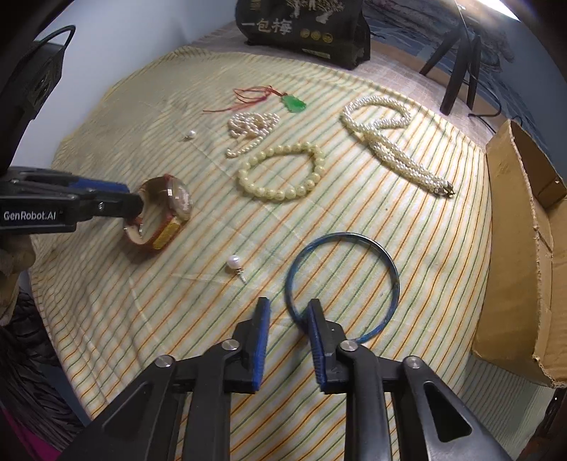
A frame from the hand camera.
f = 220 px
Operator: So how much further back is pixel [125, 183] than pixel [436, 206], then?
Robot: 2.5 cm
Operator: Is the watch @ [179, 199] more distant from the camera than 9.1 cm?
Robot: Yes
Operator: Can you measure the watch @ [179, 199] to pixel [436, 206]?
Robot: 19.8 cm
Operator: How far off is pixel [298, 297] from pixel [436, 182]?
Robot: 14.9 cm
